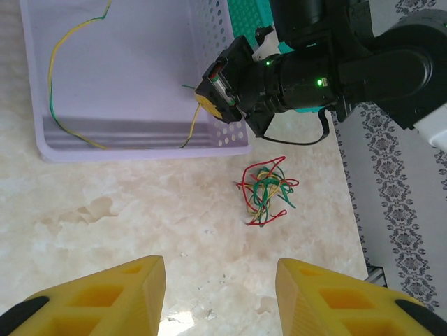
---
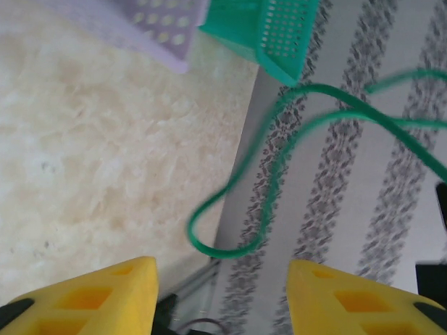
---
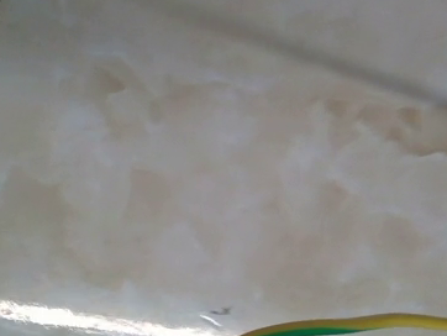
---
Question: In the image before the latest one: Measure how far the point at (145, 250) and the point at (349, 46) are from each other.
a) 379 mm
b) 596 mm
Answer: b) 596 mm

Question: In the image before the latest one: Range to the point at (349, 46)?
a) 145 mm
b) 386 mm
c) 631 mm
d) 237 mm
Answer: c) 631 mm

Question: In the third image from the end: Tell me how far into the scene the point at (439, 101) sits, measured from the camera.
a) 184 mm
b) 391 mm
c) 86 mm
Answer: a) 184 mm

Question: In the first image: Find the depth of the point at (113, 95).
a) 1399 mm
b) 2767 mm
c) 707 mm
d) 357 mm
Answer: d) 357 mm

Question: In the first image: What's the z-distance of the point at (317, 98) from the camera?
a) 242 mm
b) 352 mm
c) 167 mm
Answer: a) 242 mm

